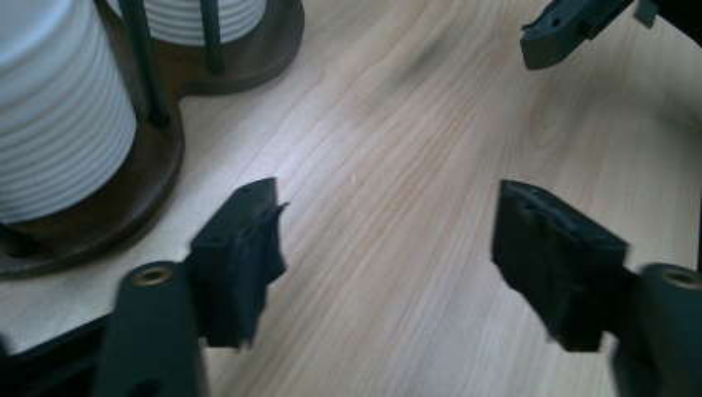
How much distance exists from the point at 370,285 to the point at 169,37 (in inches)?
5.66

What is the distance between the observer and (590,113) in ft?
0.85

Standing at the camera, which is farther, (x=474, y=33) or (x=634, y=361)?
(x=474, y=33)

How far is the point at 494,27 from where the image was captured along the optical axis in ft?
0.88

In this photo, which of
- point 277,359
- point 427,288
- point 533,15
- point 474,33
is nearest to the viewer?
point 277,359

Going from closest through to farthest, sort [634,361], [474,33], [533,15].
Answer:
[634,361]
[474,33]
[533,15]

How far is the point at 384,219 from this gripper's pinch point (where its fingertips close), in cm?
6.1

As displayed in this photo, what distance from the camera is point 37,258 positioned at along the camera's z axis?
117mm

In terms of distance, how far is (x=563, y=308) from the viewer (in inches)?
2.94

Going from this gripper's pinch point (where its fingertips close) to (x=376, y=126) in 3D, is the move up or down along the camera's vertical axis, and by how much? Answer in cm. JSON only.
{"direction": "up", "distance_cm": 4.7}

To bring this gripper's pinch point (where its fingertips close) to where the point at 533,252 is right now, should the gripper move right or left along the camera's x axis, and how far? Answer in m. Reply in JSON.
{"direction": "right", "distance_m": 0.033}

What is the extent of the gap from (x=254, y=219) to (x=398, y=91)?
0.16 metres

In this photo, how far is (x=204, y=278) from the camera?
2.70 inches

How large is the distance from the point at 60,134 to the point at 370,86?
5.80 inches

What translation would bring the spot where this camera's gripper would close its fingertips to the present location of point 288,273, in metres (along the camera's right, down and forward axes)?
(-0.036, 0.024, 0.037)

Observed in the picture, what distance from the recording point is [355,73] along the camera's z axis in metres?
0.21

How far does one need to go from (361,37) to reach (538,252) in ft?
0.60

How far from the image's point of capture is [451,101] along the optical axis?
0.22 m

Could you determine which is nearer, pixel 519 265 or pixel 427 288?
pixel 519 265

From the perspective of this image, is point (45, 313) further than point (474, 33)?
No

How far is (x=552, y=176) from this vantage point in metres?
0.22

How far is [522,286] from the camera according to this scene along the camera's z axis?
89 millimetres

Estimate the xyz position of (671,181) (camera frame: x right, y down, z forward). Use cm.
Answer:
(22.9, -1.3, 25.5)

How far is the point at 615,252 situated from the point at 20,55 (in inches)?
5.20

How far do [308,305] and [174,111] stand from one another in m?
0.10

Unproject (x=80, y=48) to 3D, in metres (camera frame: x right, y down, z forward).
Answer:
(-0.073, -0.041, 0.096)

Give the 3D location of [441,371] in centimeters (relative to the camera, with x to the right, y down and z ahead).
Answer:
(3.8, 7.3, 15.2)
